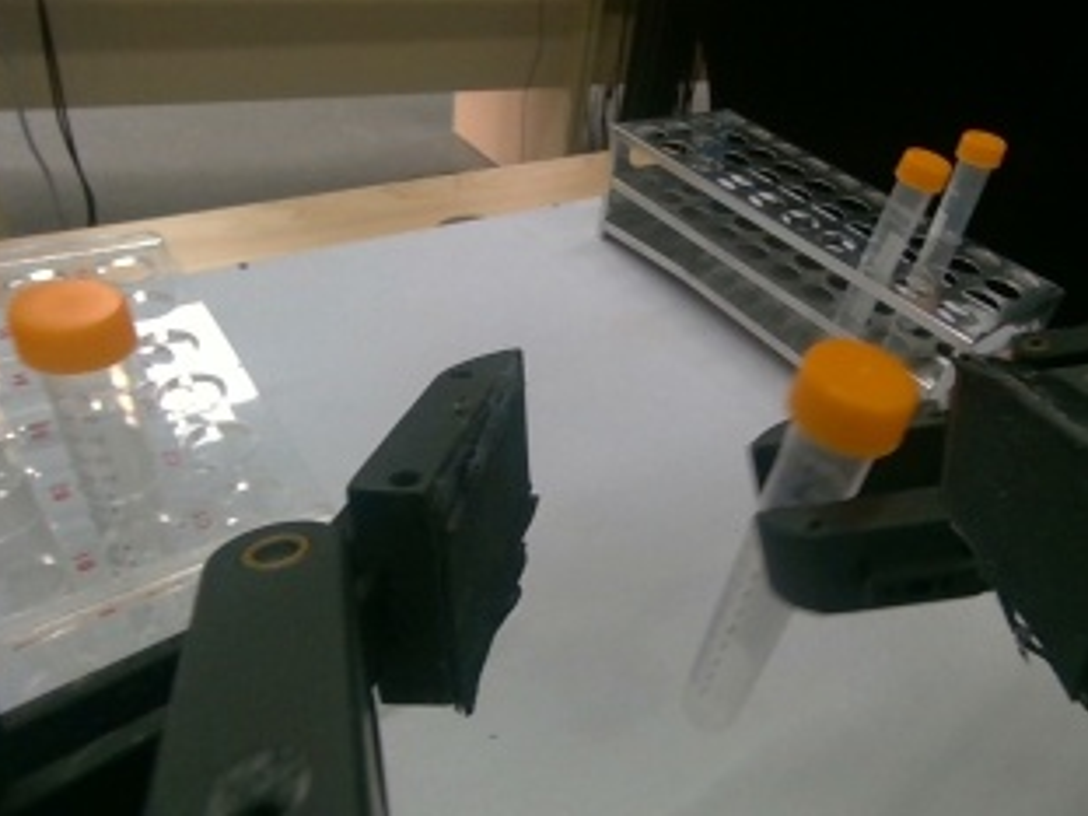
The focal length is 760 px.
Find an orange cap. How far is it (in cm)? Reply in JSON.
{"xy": [855, 397], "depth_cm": 12.7}
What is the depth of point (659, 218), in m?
0.46
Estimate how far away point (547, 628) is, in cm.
25.8
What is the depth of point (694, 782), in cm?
22.6
